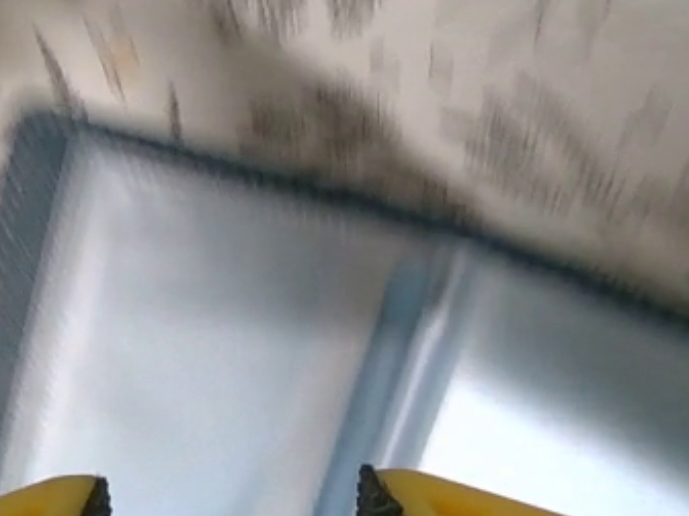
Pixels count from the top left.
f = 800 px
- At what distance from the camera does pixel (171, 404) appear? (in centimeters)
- 17.4 centimeters
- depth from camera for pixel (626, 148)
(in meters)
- 0.131 meters
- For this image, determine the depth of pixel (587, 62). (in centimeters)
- 13.2 centimeters
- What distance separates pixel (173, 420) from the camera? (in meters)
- 0.174 meters
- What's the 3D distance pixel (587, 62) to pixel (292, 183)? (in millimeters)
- 57 millimeters
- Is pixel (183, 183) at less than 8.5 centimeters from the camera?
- No
